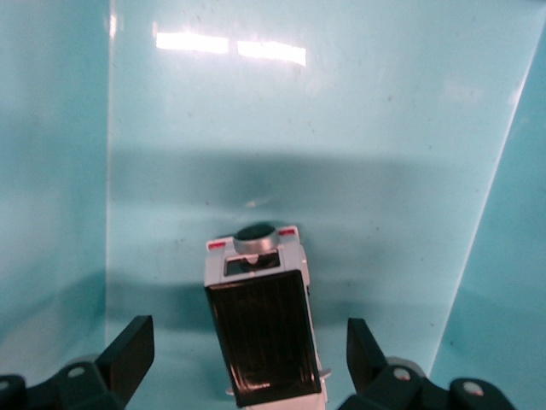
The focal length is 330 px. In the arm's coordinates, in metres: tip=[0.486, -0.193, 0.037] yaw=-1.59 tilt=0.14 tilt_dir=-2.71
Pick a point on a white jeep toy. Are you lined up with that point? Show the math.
White jeep toy: at (262, 321)
Spot straight below the gripper: (253, 326)
Gap right in the image ≈ 0.005 m
Gap up in the image ≈ 0.010 m
Image right, in the arm's axes = (cos(yaw), sin(yaw)) = (cos(-1.59), sin(-1.59)) = (-0.019, -1.000)
Image up, in the arm's axes = (-sin(yaw), cos(yaw)) = (1.000, -0.019)
Move = gap right × image right + gap up × image up = 0.005 × (-0.019, -1.000) + 0.010 × (1.000, -0.019) = (0.010, -0.005) m
Target = tip + move = (0.486, -0.193) + (0.010, -0.005) = (0.496, -0.198) m
Length of the move = √(0.010² + (-0.005)²) = 0.011 m
Lined up (within 0.02 m)? 0.011 < 0.02, so yes
